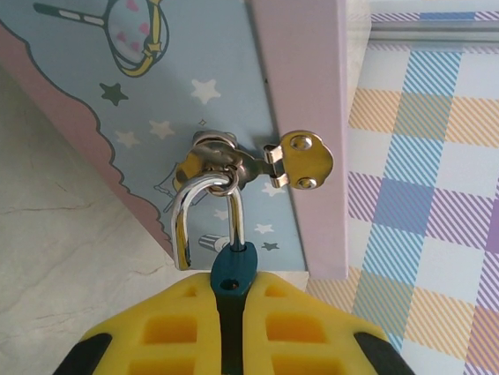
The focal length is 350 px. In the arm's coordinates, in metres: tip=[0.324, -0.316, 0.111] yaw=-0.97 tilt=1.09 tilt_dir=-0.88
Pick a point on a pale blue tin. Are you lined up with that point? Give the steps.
Pale blue tin: at (154, 85)
Going straight down, the gripper lands at: (23, 219)
Error right in the image ≈ 0.002 m
Error up in the image ≈ 0.054 m
Image right, in the arm's axes = (cos(yaw), sin(yaw)) = (cos(-0.97), sin(-0.97)) = (0.565, -0.825)
Image up, in the arm's axes = (-sin(yaw), cos(yaw)) = (0.825, 0.565)
Move = error right × image right + error up × image up = 0.002 × (0.565, -0.825) + 0.054 × (0.825, 0.565) = (0.046, 0.029) m
Goal = tip + move = (0.324, -0.316) + (0.046, 0.029) = (0.370, -0.287) m
Distance to move = √(0.046² + 0.029²) = 0.054 m
Lined up (within 0.02 m)? 0.054 ≥ 0.02, so no
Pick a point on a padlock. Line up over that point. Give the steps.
Padlock: at (234, 262)
Going straight down, the gripper lands at: (23, 219)
Error right in the image ≈ 0.000 m
Error up in the image ≈ 0.011 m, ignoring height (the point only appears below the landing spot because of the viewpoint)
Image right, in the arm's axes = (cos(yaw), sin(yaw)) = (cos(-0.97), sin(-0.97)) = (0.565, -0.825)
Image up, in the arm's axes = (-sin(yaw), cos(yaw)) = (0.825, 0.565)
Move = error right × image right + error up × image up = 0.000 × (0.565, -0.825) + 0.011 × (0.825, 0.565) = (0.009, 0.006) m
Goal = tip + move = (0.324, -0.316) + (0.009, 0.006) = (0.333, -0.310) m
Distance to move = √(0.009² + 0.006²) = 0.011 m
Lined up to begin with (within 0.02 m)? 0.011 < 0.02, so yes
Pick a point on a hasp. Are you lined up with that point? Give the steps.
Hasp: at (300, 159)
Going straight down, the gripper lands at: (23, 219)
Error right in the image ≈ 0.019 m
Error up in the image ≈ 0.034 m
Image right, in the arm's axes = (cos(yaw), sin(yaw)) = (cos(-0.97), sin(-0.97)) = (0.565, -0.825)
Image up, in the arm's axes = (-sin(yaw), cos(yaw)) = (0.825, 0.565)
Move = error right × image right + error up × image up = 0.019 × (0.565, -0.825) + 0.034 × (0.825, 0.565) = (0.039, 0.004) m
Goal = tip + move = (0.324, -0.316) + (0.039, 0.004) = (0.363, -0.312) m
Distance to move = √(0.039² + 0.004²) = 0.039 m
Lined up (within 0.02 m)? 0.039 ≥ 0.02, so no
